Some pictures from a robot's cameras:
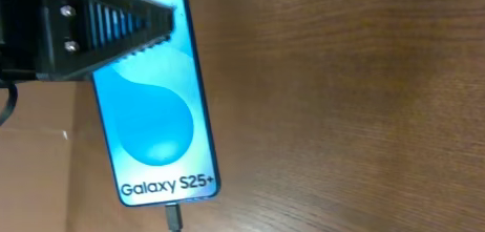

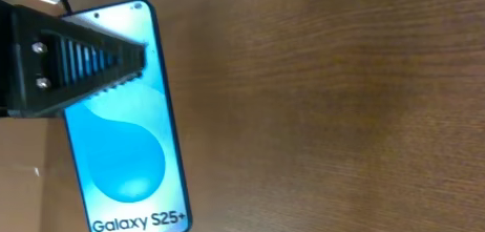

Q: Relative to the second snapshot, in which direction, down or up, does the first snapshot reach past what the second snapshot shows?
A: Down
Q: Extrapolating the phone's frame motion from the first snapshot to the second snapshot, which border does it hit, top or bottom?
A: Bottom
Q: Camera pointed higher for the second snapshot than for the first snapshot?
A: Yes
